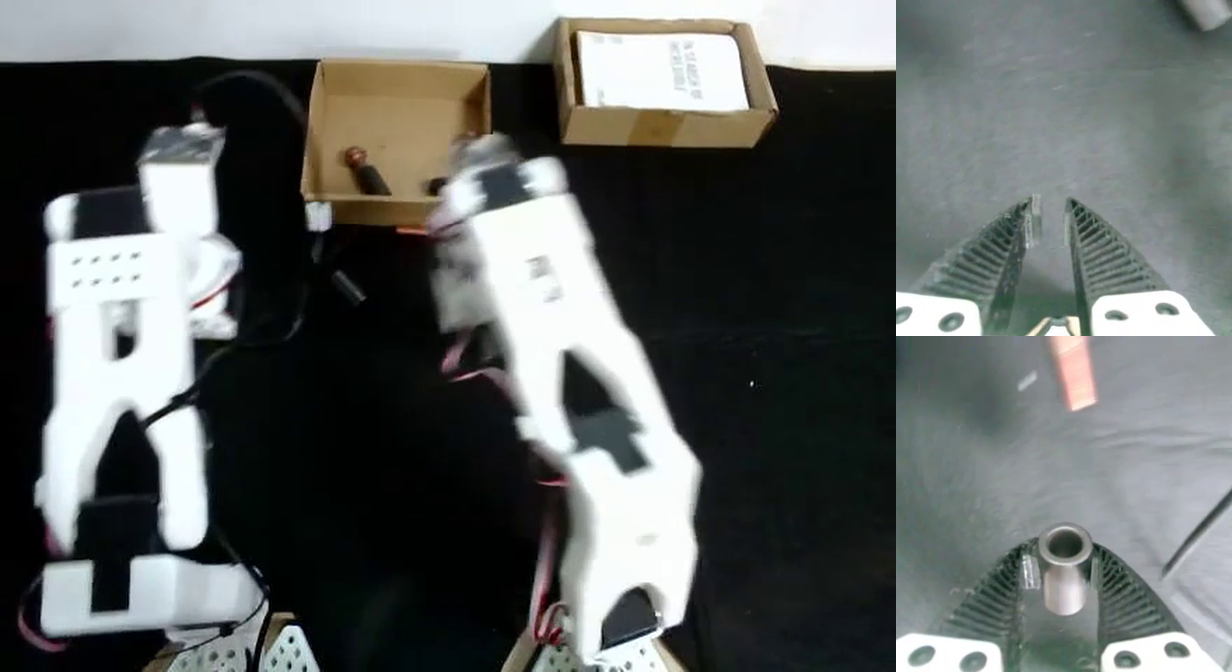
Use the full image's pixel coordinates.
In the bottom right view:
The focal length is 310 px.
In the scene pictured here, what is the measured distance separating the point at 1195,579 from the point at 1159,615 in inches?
5.25

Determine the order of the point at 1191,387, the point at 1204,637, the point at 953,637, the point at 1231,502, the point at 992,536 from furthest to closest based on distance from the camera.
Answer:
the point at 1204,637 > the point at 992,536 > the point at 1231,502 > the point at 1191,387 > the point at 953,637

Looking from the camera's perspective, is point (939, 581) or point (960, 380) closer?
point (960, 380)

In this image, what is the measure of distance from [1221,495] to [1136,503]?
0.048 m

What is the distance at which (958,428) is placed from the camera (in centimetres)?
16.4

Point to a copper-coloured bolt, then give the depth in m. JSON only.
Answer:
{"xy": [1073, 370], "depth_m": 0.146}

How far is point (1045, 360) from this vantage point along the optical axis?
5.67 inches

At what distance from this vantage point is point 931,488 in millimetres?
184

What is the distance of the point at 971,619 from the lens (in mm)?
89

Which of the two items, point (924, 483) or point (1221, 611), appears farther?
point (1221, 611)

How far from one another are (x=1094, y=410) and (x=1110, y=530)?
0.243 ft

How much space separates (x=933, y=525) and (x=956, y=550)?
0.071 ft

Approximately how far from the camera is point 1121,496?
18.0cm

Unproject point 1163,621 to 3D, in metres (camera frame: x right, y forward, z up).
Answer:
(0.028, 0.087, -0.033)

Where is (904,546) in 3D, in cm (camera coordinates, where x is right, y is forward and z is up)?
(-10.1, 20.7, -2.7)

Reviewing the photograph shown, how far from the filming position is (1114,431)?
0.525 ft

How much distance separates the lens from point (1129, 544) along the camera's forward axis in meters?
0.197

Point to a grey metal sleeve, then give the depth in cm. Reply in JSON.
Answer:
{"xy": [1063, 583], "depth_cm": 11.8}

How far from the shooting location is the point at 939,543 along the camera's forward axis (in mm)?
204
